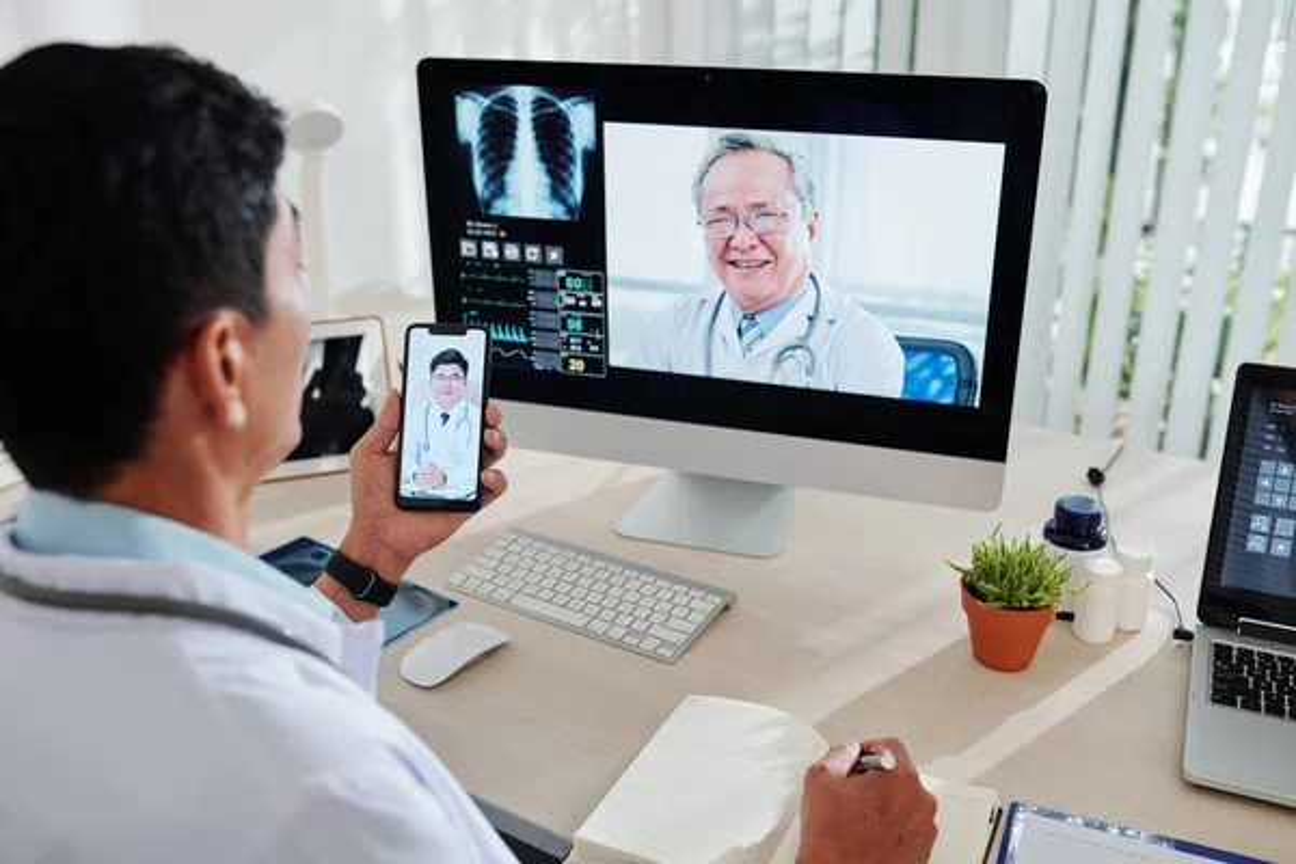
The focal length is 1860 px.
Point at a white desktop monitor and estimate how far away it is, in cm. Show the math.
Location: (739, 275)
Opposite edges: (428, 206), (1016, 335)
Size in the image = sqrt((1016 - 428)^2 + (335 - 206)^2) = 602 px
Physical size ≈ 55.9 cm
Depth = focal length * physical size / size in the image = 1860 * 55.9 / 602 = 172.7 cm
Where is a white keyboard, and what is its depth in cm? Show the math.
Location: (592, 595)
Opposite edges: (465, 564), (711, 621)
Size in the image = sqrt((711 - 465)^2 + (621 - 564)^2) = 253 px
Physical size ≈ 23.5 cm
Depth = focal length * physical size / size in the image = 1860 * 23.5 / 253 = 172.8 cm
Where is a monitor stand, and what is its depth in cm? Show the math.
Location: (711, 515)
Opposite edges: (627, 513), (791, 519)
Size in the image = sqrt((791 - 627)^2 + (519 - 513)^2) = 164 px
Physical size ≈ 16.5 cm
Depth = focal length * physical size / size in the image = 1860 * 16.5 / 164 = 187.1 cm
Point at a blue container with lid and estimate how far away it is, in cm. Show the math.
Location: (1076, 538)
Opposite edges: (1070, 618), (1081, 495)
Size in the image = sqrt((1081 - 1070)^2 + (618 - 495)^2) = 123 px
Physical size ≈ 11.2 cm
Depth = focal length * physical size / size in the image = 1860 * 11.2 / 123 = 169.4 cm
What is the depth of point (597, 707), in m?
1.581
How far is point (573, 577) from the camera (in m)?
1.757
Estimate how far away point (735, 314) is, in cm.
173.6
